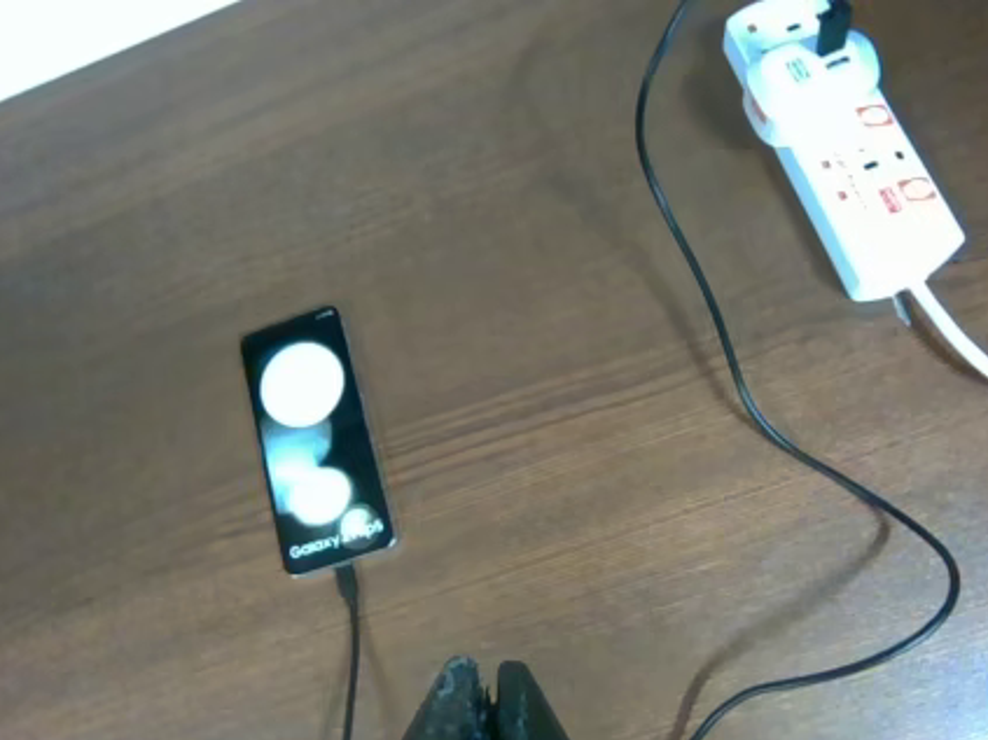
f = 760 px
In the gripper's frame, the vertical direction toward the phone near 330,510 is down.
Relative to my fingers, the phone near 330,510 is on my left.
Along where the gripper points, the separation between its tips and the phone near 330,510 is 12.8 in.
